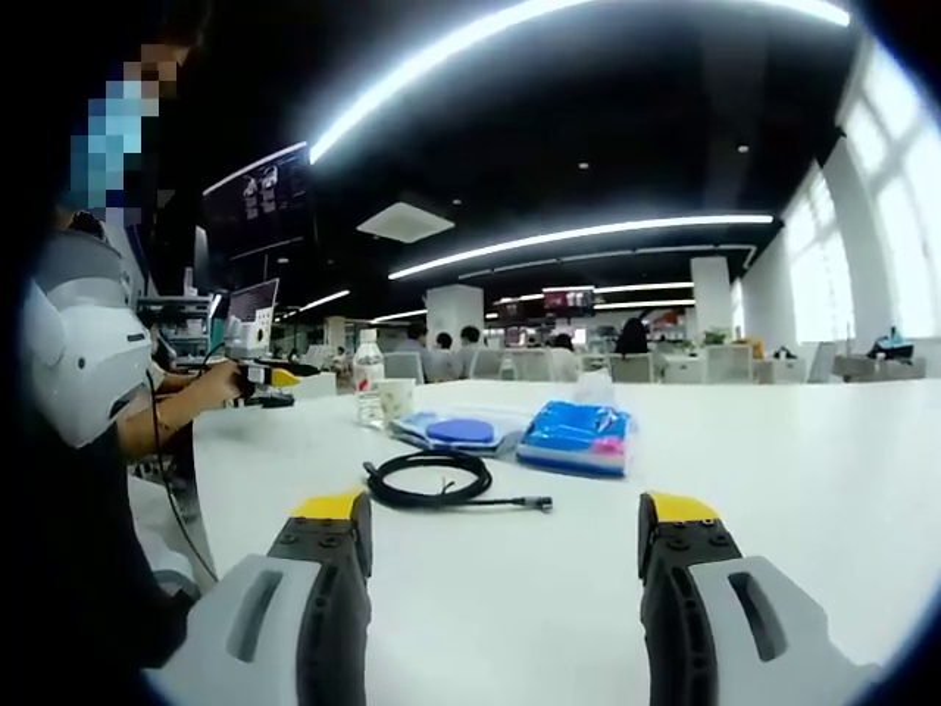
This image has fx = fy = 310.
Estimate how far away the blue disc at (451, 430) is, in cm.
48.4
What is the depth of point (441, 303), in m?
5.048
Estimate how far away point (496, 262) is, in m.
4.915
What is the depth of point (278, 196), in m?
0.759
